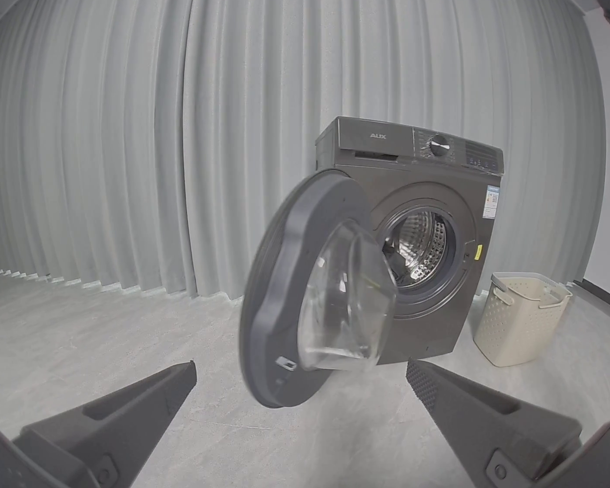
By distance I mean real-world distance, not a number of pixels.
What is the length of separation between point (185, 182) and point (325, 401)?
1137 millimetres

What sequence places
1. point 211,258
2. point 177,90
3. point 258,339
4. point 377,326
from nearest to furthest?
point 258,339 → point 377,326 → point 177,90 → point 211,258

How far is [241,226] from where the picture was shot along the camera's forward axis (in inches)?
45.80

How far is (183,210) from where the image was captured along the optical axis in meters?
1.066

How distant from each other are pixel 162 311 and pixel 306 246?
46.15 inches

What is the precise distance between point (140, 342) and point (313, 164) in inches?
45.81

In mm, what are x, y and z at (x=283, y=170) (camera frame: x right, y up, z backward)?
(-102, 361, -1075)

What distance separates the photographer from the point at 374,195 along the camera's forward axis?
598 millimetres

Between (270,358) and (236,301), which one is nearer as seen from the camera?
(270,358)

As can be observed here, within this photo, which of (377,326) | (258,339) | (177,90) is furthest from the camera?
(177,90)

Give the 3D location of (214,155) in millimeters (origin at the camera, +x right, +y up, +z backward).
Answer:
(-439, 436, -1022)

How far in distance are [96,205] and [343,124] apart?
1.463 m

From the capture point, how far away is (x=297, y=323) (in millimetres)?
299

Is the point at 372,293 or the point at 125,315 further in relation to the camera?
the point at 125,315

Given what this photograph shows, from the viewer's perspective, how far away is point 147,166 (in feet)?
3.337

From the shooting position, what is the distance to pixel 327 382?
733 mm

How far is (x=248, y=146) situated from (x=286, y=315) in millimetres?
974

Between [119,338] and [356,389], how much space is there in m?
1.069

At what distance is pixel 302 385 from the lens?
0.347m

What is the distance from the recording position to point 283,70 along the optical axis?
930mm

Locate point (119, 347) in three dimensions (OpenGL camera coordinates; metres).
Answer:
(-0.827, -0.461, -0.763)

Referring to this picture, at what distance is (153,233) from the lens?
114.0cm

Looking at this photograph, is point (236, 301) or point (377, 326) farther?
point (236, 301)
